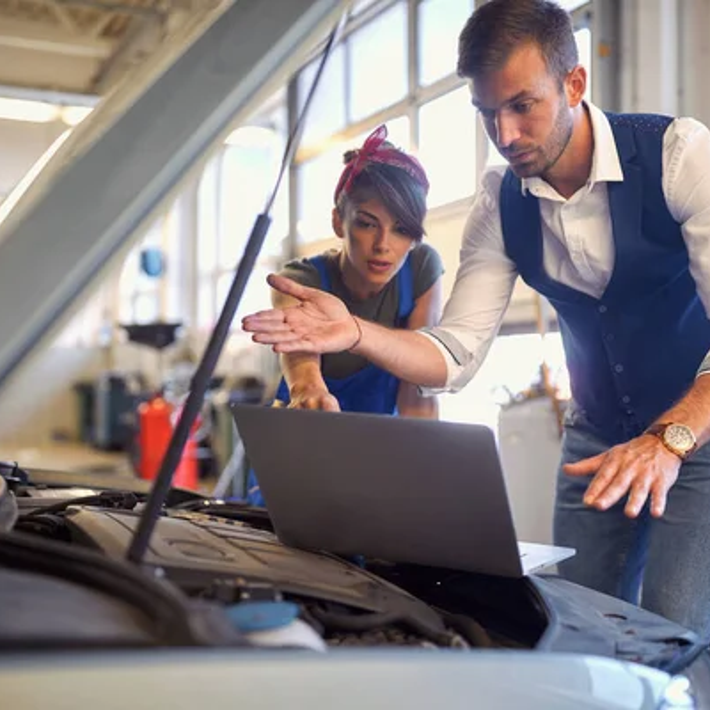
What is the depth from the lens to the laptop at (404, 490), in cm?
92.3
